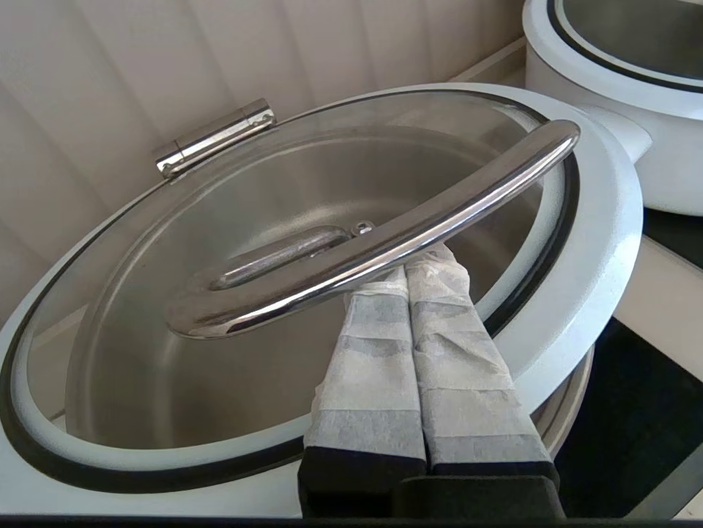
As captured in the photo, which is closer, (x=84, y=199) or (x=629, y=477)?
(x=629, y=477)

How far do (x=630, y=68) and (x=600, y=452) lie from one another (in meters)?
0.286

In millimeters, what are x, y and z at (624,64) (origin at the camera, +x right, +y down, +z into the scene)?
(213, -155, 366)

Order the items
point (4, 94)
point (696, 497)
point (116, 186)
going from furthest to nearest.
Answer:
point (116, 186), point (4, 94), point (696, 497)

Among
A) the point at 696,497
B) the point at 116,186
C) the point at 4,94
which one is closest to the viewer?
the point at 696,497

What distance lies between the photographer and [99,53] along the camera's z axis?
0.388 meters

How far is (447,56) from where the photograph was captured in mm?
574

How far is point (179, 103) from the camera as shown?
1.439 feet

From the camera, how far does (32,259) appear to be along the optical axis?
0.445m

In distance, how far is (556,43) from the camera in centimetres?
39.5

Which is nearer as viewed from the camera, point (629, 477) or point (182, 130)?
point (629, 477)

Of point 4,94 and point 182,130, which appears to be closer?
point 4,94

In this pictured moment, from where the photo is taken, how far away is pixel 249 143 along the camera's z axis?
1.372ft

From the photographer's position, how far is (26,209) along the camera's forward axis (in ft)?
1.380

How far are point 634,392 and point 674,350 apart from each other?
50 millimetres

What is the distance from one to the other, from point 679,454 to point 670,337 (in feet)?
0.292

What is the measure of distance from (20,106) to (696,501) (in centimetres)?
55.9

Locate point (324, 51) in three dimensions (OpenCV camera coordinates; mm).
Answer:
(-27, -212, 479)

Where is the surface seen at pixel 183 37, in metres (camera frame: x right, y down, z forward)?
(-0.144, -0.193, 0.411)

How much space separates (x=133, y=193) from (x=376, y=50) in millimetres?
290

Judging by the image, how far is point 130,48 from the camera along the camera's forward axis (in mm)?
396

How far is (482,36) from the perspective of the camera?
0.588 metres

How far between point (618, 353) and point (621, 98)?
0.626 feet
